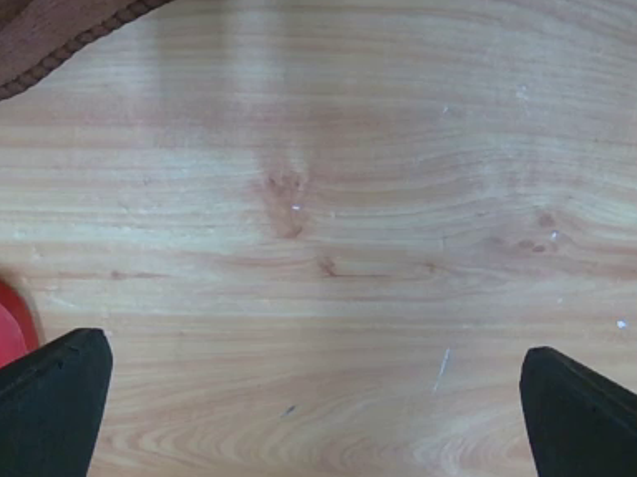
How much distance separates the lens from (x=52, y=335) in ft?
0.886

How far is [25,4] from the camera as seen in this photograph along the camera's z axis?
20.8 cm

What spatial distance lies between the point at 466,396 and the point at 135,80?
0.176 metres

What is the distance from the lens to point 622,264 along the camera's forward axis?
261 millimetres

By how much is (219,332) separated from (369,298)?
0.190ft

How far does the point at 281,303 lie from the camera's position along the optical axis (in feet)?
0.873

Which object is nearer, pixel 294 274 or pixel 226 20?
pixel 226 20

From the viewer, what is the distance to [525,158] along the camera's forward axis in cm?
24.1

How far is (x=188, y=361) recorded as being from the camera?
27.7cm

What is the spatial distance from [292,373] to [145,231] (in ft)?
0.268

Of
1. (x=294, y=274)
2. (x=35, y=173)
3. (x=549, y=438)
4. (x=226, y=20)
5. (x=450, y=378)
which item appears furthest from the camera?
(x=450, y=378)

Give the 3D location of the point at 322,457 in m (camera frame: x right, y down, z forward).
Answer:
(0.002, 0.094, 0.303)

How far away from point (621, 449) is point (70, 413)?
9.0cm

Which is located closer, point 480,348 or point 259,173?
point 259,173

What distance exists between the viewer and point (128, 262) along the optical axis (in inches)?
10.08

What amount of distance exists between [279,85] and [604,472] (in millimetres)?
158

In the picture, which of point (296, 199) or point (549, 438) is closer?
point (549, 438)

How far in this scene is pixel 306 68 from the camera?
0.225 meters

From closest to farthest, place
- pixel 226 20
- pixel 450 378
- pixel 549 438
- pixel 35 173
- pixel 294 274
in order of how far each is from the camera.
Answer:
pixel 549 438, pixel 226 20, pixel 35 173, pixel 294 274, pixel 450 378

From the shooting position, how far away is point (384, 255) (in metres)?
0.257

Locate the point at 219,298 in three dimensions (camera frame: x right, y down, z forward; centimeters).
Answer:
(-3.7, 2.3, 26.4)

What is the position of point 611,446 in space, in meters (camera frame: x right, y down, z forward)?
(0.042, 0.030, 0.102)

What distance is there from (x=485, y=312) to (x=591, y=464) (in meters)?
0.163
